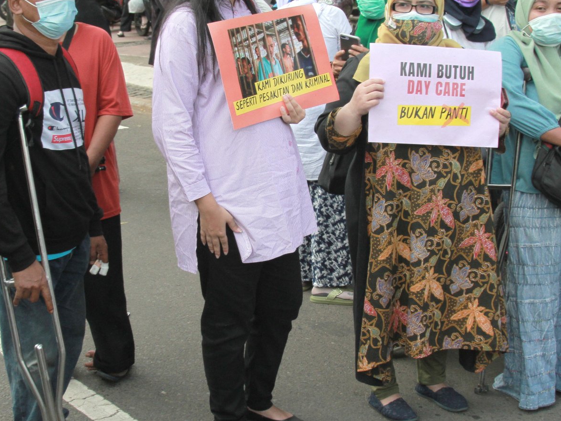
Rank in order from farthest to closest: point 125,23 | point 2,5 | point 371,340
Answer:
point 125,23
point 2,5
point 371,340

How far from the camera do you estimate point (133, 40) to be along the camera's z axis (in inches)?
639

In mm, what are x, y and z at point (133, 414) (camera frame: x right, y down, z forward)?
(-606, 838, 3729)

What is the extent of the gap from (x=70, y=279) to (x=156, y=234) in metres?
3.12

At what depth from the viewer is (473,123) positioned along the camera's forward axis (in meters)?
3.48

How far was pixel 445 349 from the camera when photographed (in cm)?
365

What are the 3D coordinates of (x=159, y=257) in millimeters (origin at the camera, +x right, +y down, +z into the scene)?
(-772, 302, 5768)

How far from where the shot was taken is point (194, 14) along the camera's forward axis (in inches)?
118

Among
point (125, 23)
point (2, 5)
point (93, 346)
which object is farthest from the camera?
point (125, 23)

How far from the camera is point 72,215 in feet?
9.68

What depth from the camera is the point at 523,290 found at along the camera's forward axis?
3719 mm

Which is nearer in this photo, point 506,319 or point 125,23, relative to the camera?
point 506,319

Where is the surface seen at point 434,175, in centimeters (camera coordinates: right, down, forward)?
(60, -14, 349)

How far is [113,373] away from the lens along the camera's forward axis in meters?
4.02

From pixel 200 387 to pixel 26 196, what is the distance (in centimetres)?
145

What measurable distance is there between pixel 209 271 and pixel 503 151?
145 cm

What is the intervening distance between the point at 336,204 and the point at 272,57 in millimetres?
1954

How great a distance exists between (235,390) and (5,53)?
1441 millimetres

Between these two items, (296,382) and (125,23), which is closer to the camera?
(296,382)

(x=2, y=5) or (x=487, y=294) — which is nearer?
(x=487, y=294)

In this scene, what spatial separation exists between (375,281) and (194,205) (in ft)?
2.76

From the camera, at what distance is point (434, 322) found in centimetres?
357

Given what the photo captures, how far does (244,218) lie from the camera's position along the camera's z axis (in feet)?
10.1
